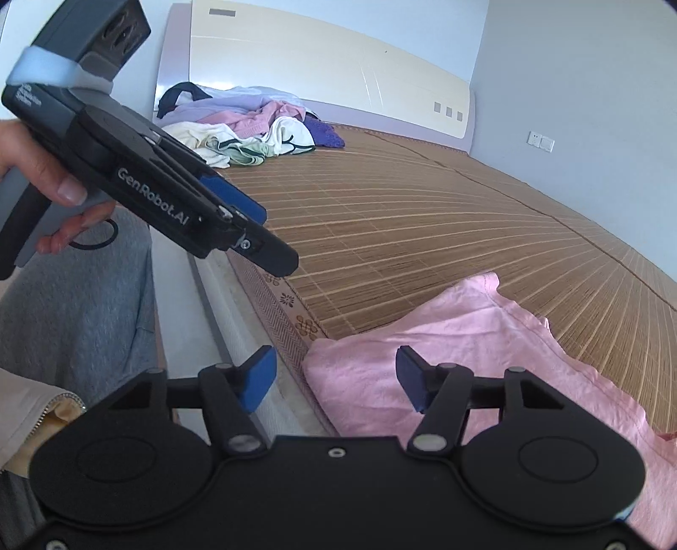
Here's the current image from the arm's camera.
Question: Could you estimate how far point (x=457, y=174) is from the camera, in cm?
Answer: I'd say 91.1 centimetres.

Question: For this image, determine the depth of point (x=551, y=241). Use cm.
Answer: Depth: 52.4 centimetres.

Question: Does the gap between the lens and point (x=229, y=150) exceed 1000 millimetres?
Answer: no

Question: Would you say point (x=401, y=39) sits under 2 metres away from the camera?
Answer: yes

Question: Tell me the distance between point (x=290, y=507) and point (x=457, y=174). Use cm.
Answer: The distance is about 102.0 centimetres.

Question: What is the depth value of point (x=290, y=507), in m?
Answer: It's 0.039 metres away.

